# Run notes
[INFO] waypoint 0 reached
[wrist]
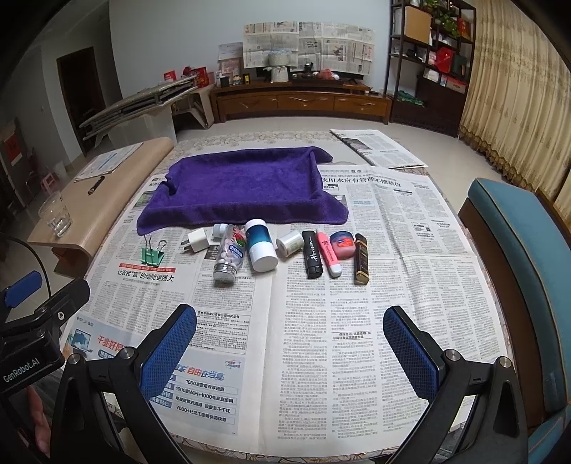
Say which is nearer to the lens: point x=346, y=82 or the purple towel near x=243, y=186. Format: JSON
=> {"value": "purple towel near x=243, y=186"}
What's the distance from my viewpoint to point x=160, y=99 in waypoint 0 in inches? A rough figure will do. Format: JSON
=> {"value_in": 39}
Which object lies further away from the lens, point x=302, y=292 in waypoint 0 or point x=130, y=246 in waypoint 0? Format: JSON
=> {"value": "point x=130, y=246 in waypoint 0"}
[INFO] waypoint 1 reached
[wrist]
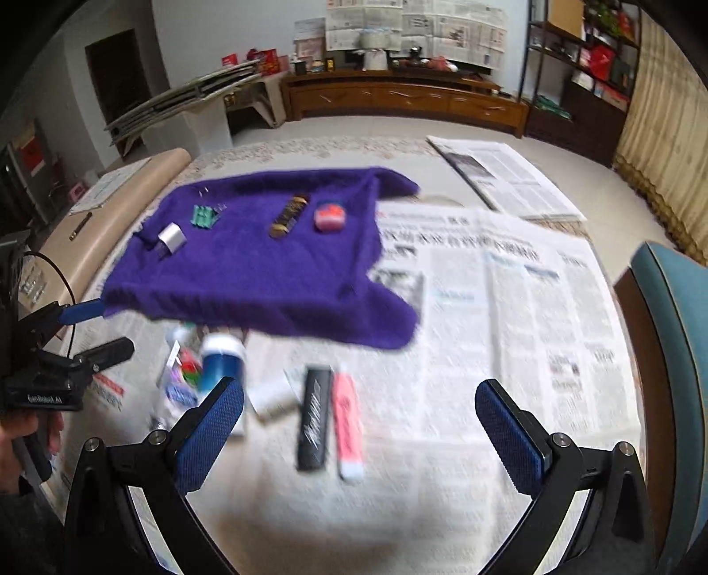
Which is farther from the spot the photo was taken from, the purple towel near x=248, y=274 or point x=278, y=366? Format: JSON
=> {"value": "purple towel near x=248, y=274"}
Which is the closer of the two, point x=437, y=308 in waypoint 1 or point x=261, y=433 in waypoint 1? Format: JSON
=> {"value": "point x=261, y=433 in waypoint 1"}
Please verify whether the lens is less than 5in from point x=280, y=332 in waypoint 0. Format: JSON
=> {"value": false}
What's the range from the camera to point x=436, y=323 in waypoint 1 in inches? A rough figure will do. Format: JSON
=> {"value_in": 9}
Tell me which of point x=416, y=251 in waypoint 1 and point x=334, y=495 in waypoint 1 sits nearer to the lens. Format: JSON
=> {"value": "point x=334, y=495 in waypoint 1"}
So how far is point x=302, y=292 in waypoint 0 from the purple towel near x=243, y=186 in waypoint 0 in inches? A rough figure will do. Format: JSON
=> {"value_in": 10}
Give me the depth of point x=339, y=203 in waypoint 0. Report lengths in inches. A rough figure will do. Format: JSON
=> {"value_in": 15}
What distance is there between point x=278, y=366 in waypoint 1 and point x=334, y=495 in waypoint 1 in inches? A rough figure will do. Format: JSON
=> {"value_in": 4}
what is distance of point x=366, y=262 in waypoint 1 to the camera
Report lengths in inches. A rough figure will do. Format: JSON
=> {"value_in": 9}
